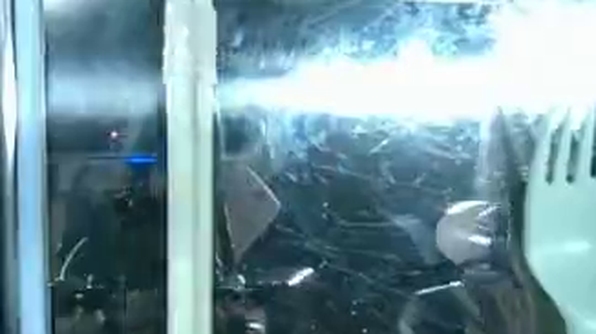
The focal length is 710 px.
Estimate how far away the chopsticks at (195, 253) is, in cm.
17.4
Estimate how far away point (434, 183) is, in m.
0.180
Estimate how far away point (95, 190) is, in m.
0.175
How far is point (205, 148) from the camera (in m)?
0.168
